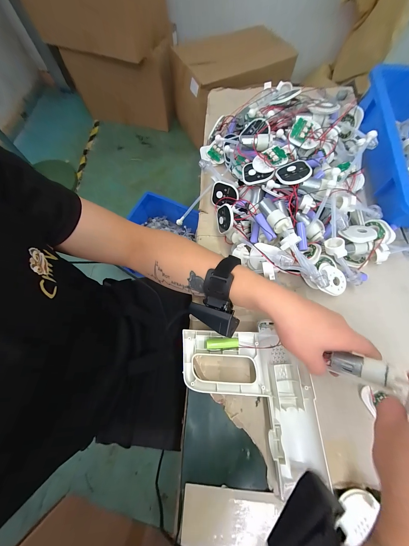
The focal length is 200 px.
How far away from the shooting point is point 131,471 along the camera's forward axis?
2.894 ft

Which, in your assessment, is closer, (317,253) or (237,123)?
(317,253)

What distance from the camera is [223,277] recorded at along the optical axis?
0.251 metres

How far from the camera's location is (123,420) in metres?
0.382

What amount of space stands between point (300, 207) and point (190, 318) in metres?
0.270

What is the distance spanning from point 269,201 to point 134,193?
5.205 feet

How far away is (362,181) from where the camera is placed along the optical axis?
35.5 centimetres

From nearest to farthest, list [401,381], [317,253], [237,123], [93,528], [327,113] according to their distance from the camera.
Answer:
[401,381], [317,253], [327,113], [237,123], [93,528]

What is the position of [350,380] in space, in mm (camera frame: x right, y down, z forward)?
(225, 166, 307)

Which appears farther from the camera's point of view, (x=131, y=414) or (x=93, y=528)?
(x=93, y=528)

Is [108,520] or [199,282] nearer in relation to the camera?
[199,282]

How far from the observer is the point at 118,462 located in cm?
88.7

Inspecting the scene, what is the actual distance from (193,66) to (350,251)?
173.3 cm

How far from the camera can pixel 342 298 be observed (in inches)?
13.81

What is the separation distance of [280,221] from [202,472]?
1.220 feet

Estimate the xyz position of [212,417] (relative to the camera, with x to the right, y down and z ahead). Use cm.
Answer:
(1.1, 21.3, 29.3)

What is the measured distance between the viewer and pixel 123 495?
84.9 centimetres

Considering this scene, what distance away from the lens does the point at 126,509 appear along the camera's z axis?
82.9cm

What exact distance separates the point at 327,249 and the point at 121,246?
0.321 m

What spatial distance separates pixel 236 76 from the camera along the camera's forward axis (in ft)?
4.229

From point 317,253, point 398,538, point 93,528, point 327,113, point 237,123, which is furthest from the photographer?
point 93,528

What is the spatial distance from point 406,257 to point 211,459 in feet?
1.565

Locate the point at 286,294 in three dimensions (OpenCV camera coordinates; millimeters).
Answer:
(92, 25, 225)
